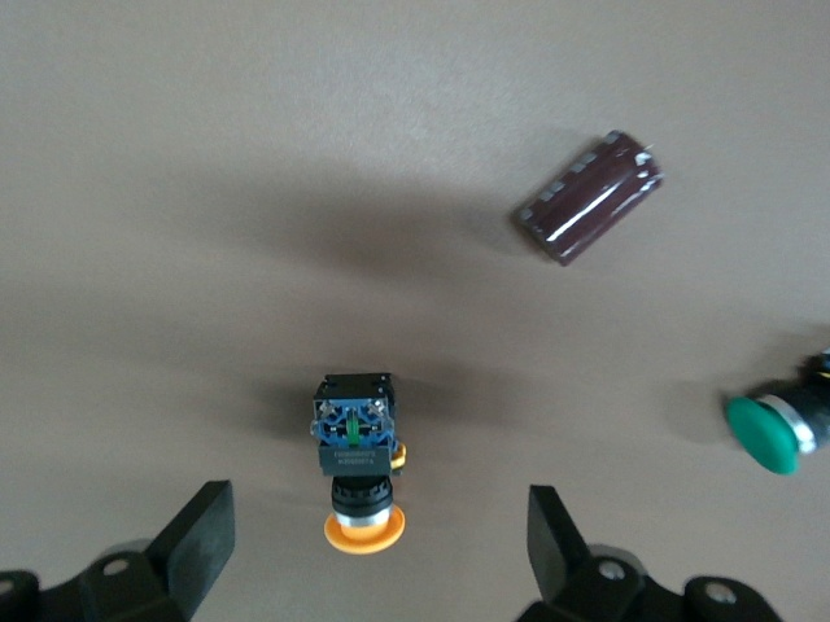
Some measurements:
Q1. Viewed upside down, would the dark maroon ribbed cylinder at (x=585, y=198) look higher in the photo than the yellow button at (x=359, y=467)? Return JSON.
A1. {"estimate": "no"}

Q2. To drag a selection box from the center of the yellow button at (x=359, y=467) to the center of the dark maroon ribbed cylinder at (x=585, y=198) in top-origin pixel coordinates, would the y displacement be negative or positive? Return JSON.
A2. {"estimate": "negative"}

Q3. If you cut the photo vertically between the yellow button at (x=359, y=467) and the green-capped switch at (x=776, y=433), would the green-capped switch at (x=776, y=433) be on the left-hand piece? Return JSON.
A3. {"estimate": "no"}

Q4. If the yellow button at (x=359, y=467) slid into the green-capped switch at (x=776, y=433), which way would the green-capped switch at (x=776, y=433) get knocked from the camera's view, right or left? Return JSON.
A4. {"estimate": "right"}

